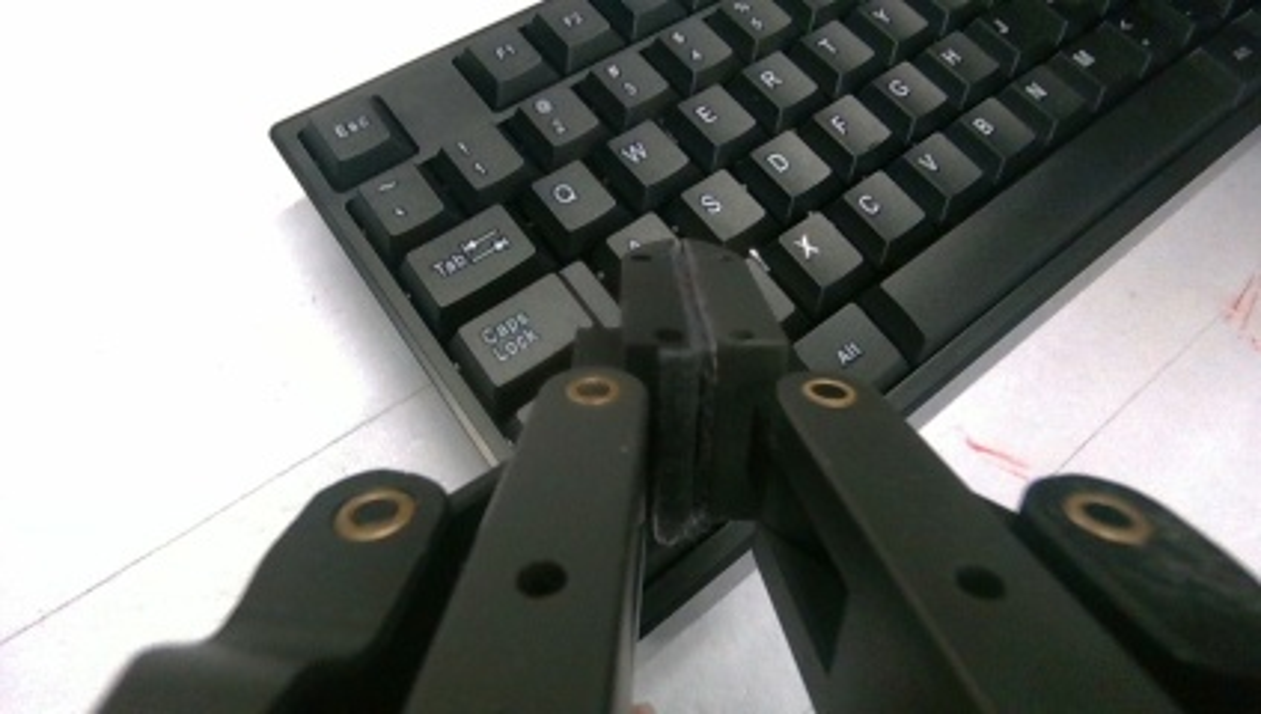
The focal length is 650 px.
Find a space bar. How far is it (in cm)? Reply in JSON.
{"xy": [944, 290], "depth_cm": 12.7}
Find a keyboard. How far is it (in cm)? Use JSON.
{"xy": [917, 147], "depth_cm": 14.0}
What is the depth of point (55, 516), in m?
0.116
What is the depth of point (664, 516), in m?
0.083
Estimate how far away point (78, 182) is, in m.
0.146
